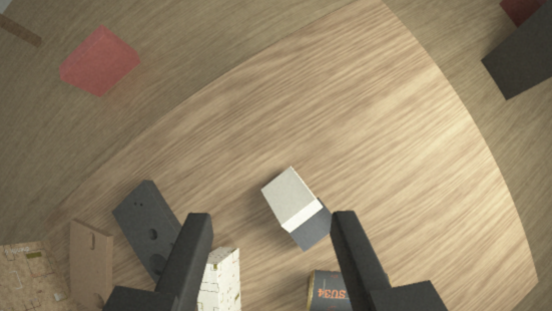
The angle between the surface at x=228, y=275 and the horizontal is 90 deg.
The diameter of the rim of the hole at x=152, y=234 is 21 millimetres.
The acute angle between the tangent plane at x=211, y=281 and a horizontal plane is 0 deg.
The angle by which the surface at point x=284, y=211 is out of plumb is 52 deg.
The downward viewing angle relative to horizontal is 80 deg.
